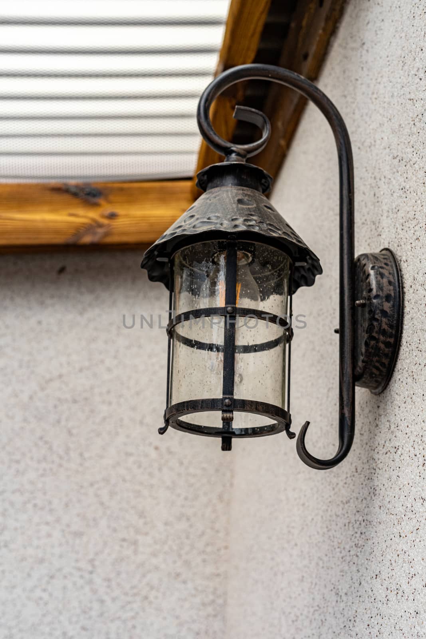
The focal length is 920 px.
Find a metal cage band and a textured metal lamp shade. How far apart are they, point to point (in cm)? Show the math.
Metal cage band: pixel (238, 407), depth ≈ 86.5 cm
Textured metal lamp shade: pixel (234, 219), depth ≈ 88.9 cm
Gap in the image plane ≈ 17.9 cm
Depth gap = 88.9 - 86.5 = 2.4 cm
Total distance = √(gap in the image plane² + depth gap²) = √(17.9² + 2.4²) = 18.1 cm
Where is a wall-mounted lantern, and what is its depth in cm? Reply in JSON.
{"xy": [256, 291], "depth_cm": 91.9}
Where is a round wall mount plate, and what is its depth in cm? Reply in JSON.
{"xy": [377, 319], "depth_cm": 90.0}
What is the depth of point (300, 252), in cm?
95.8
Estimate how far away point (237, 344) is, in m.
0.896
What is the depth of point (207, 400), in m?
0.875
